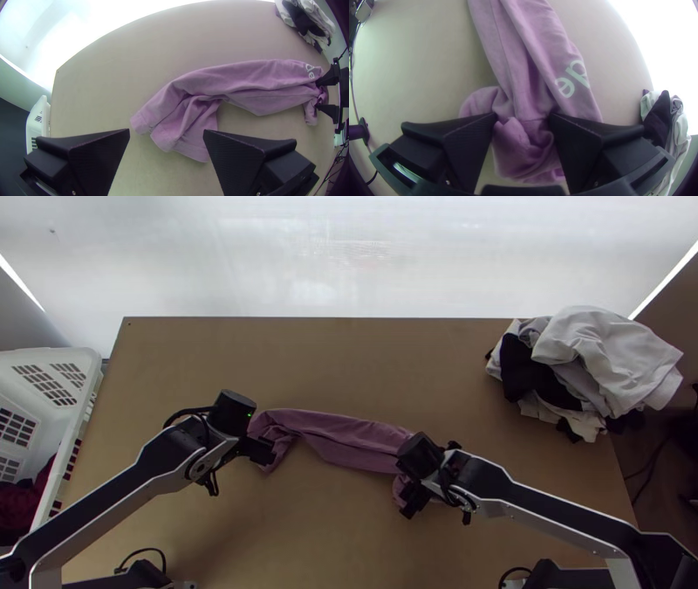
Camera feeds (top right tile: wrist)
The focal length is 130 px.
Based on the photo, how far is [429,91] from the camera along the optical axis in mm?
123

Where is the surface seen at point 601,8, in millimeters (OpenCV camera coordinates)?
(208, -200, 241)

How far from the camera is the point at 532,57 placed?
0.356 ft

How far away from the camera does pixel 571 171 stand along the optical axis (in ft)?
0.21

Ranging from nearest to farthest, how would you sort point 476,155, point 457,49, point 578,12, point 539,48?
1. point 476,155
2. point 539,48
3. point 457,49
4. point 578,12

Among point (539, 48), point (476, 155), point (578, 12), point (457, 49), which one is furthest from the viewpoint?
point (578, 12)

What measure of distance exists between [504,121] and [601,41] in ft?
0.78

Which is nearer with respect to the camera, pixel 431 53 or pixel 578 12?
pixel 431 53

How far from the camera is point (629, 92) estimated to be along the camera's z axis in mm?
215

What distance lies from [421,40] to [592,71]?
0.27m

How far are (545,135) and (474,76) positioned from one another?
0.10 metres

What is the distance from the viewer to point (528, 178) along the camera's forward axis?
99 mm

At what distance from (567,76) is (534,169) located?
0.09 m

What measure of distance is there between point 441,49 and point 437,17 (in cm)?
6.0

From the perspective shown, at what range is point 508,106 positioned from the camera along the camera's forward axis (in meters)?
0.10

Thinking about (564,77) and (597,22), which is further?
(597,22)

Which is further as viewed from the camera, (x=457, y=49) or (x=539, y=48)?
(x=457, y=49)

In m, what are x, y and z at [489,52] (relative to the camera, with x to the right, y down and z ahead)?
(-0.033, -0.031, 0.117)

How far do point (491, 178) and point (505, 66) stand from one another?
0.14m

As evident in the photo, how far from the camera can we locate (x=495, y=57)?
0.374ft

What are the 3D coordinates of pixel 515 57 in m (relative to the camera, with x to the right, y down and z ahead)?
(-0.007, -0.022, 0.108)

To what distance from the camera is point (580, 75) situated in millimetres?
96

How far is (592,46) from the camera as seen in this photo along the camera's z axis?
0.20 meters
